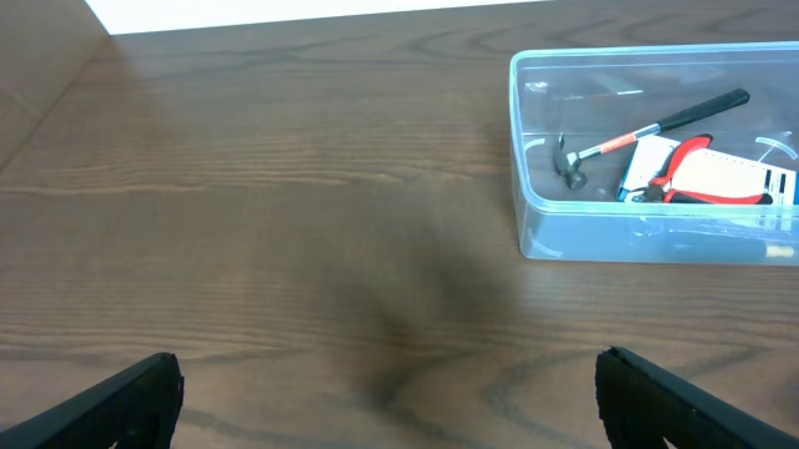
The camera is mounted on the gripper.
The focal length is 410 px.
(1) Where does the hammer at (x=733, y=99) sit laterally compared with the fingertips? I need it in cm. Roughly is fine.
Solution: right by 31
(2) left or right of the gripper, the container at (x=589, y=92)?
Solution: right
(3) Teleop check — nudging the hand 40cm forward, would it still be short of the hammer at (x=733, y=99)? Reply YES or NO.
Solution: NO
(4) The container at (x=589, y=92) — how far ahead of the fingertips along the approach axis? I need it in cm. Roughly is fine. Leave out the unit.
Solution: 35
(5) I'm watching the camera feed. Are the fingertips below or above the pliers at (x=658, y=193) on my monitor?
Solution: below
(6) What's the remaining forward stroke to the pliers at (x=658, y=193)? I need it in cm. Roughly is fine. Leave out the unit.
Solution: 26
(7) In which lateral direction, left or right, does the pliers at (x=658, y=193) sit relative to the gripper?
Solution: right
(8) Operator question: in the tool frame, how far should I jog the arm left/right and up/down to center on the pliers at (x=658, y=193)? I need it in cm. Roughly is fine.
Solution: right by 23 / down by 6
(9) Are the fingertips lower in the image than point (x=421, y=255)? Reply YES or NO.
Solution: YES
